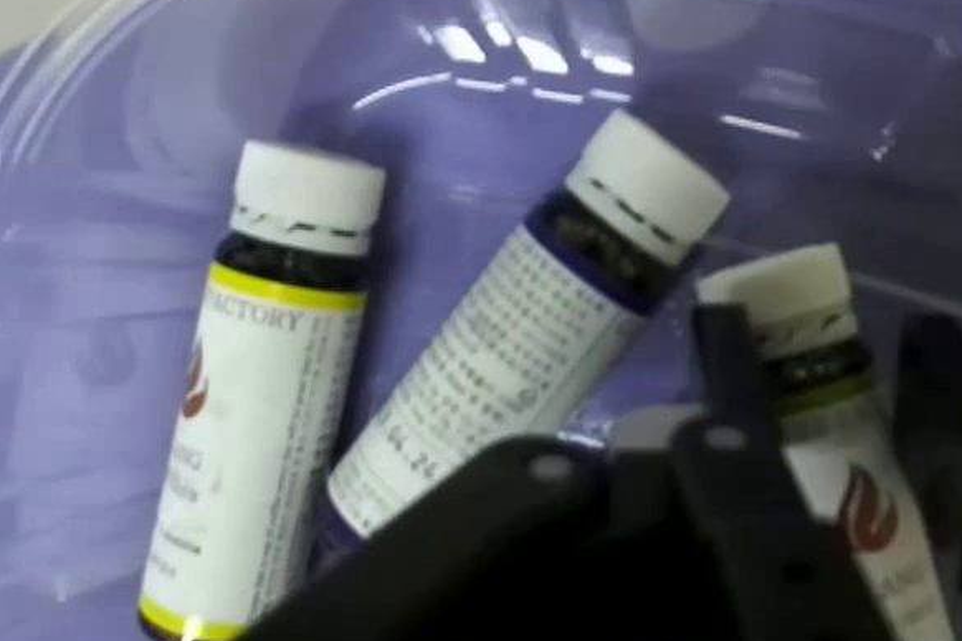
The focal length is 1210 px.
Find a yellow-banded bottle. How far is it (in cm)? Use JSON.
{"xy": [260, 402], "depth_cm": 18.4}
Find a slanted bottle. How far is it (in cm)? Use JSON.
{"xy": [509, 367], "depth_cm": 18.0}
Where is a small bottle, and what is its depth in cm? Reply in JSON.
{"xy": [873, 519], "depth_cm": 17.0}
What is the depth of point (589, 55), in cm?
19.3
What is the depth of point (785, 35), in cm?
18.9
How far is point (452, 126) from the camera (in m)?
0.20
